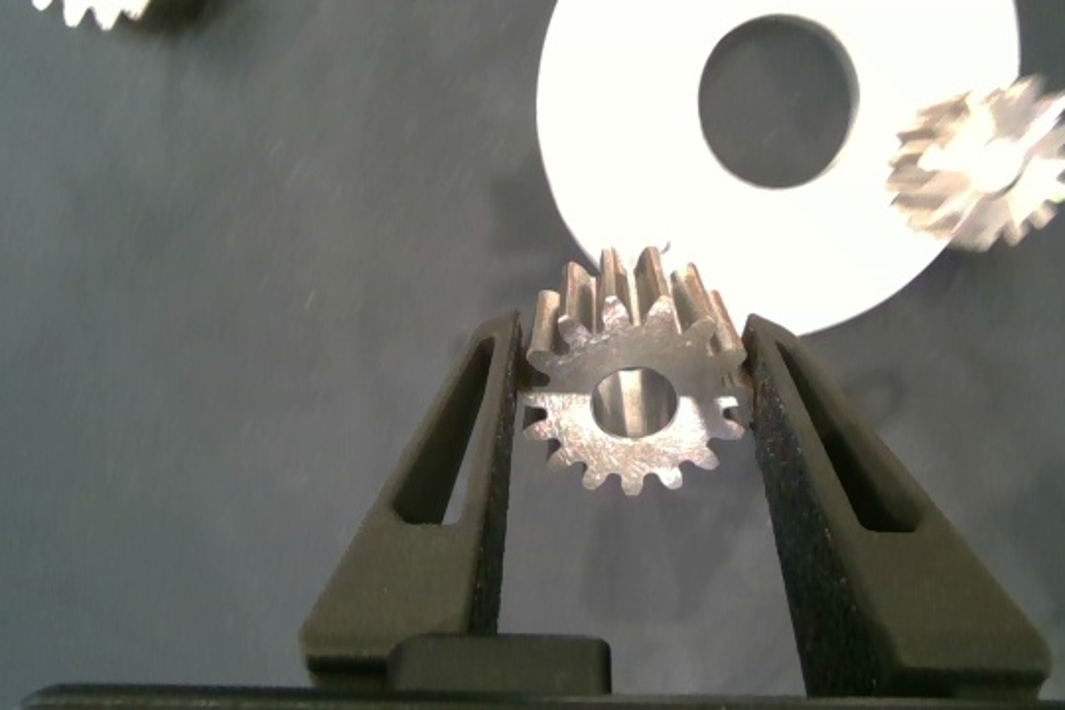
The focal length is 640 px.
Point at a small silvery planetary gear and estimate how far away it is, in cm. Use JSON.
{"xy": [636, 348], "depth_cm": 10.9}
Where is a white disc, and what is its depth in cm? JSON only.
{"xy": [805, 249], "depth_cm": 19.5}
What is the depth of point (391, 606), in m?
0.067
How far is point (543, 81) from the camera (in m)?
0.183
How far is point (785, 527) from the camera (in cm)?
9.7
